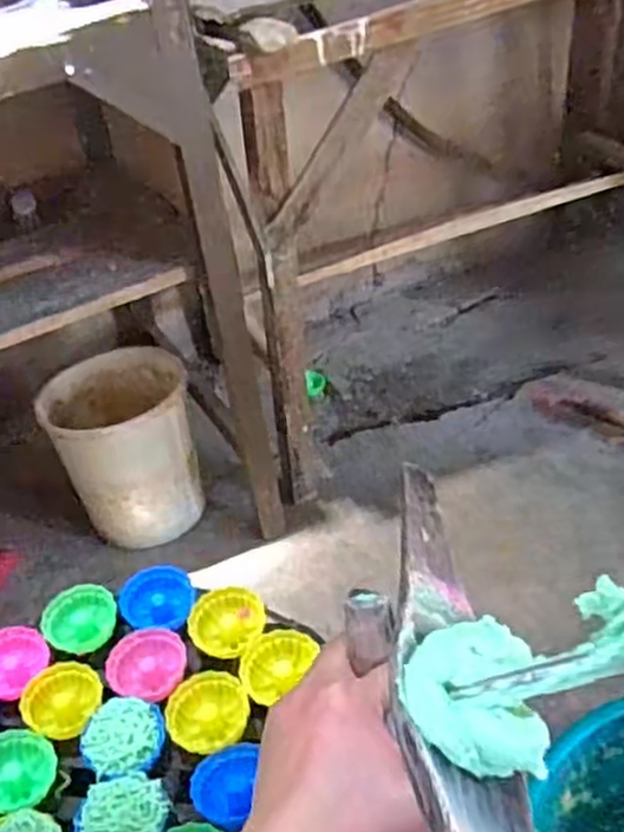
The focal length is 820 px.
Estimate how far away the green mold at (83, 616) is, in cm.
70.4
